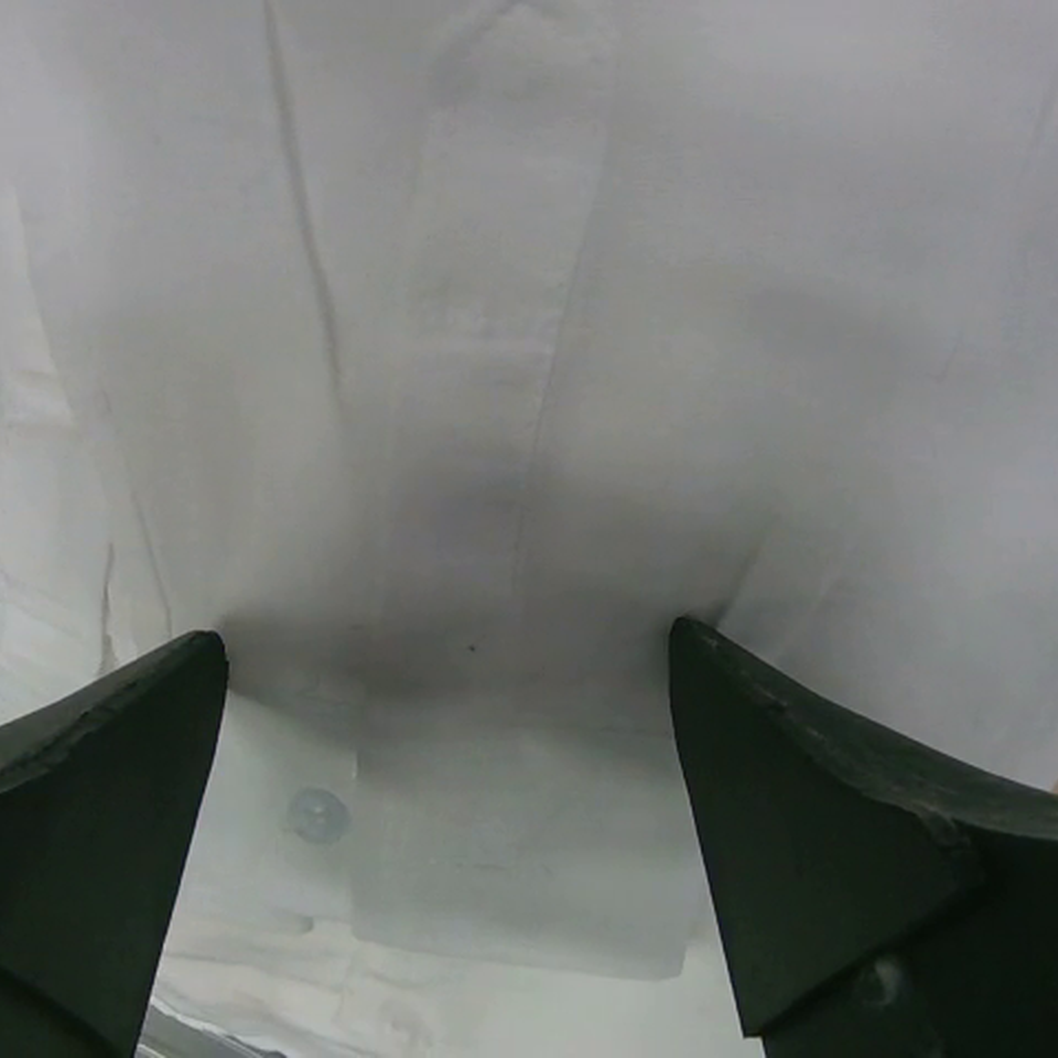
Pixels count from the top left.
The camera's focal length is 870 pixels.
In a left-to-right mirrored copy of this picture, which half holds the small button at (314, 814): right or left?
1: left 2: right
2
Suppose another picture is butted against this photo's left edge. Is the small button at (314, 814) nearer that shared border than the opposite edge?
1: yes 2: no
1
